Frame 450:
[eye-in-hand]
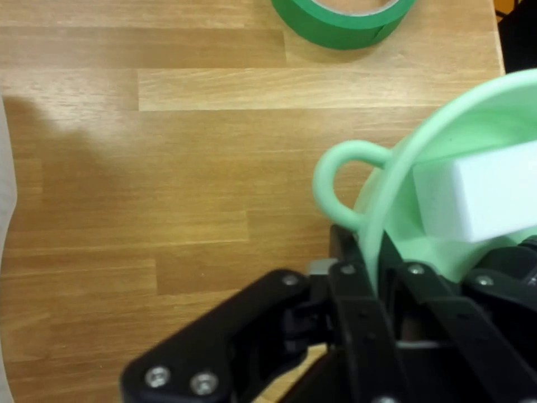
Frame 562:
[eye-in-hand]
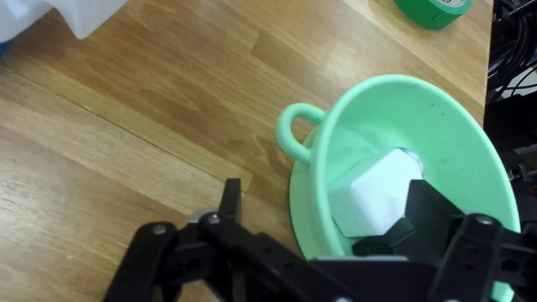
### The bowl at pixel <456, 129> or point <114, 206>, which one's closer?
point <114, 206>

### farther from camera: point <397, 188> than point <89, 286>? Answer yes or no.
yes

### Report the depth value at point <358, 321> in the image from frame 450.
0.09 m

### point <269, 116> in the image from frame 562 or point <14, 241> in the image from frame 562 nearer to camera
point <14, 241> in the image from frame 562

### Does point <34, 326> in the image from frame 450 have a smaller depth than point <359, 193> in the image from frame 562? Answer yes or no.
no

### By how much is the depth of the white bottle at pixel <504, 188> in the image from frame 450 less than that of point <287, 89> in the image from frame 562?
0.07 m

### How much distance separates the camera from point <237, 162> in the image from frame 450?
0.25 m

